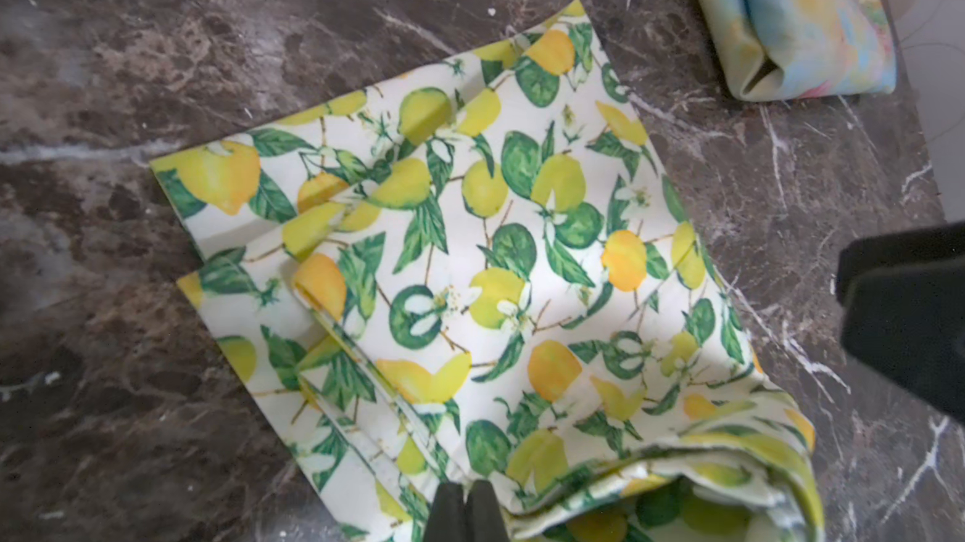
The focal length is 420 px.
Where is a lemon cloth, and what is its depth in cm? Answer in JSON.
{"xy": [456, 291], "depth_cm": 14.0}
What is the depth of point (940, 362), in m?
0.073
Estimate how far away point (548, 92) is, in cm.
16.6
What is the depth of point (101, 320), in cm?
11.6
